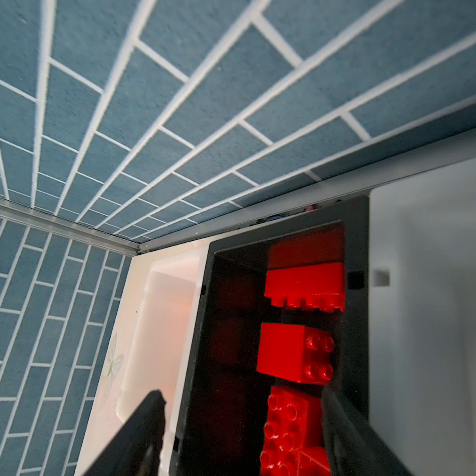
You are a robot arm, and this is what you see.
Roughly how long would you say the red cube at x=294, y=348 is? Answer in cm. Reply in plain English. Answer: My estimate is 5 cm.
